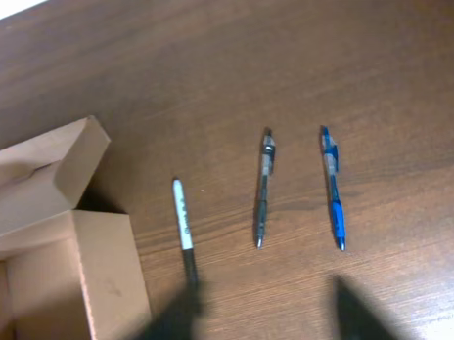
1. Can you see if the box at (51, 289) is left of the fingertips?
Yes.
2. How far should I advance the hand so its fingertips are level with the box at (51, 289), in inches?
Around 9.2 inches.
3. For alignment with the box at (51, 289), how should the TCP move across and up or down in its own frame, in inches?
Left by 11.0 inches / down by 9.1 inches.
